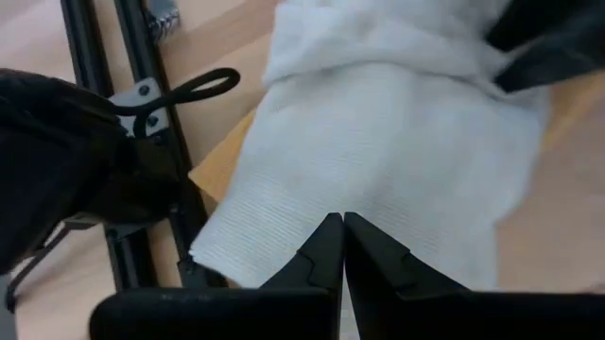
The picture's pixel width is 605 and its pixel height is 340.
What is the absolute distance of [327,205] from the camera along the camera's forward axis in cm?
15.7

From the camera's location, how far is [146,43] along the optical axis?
0.872 feet

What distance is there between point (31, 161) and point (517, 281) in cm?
25.3

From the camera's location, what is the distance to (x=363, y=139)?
0.160 meters

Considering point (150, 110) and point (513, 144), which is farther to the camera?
point (150, 110)

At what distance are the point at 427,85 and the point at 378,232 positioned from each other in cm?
11.5

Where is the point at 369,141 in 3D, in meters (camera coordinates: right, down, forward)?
(0.033, -0.017, 0.159)

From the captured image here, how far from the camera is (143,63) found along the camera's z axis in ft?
0.854

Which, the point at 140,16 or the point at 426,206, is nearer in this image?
the point at 426,206

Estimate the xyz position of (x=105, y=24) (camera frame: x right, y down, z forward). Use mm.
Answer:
(-202, -151, 306)

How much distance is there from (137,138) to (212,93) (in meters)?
0.068

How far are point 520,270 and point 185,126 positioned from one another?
10.49 inches

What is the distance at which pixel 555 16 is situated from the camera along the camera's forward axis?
0.147 meters

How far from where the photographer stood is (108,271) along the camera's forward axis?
0.808 feet

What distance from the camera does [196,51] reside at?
27.6cm

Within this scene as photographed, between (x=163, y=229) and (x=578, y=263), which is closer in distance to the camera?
(x=578, y=263)

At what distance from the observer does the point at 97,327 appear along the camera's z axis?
3.7 centimetres

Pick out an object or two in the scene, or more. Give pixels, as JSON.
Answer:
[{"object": "white cloth", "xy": [379, 142]}]
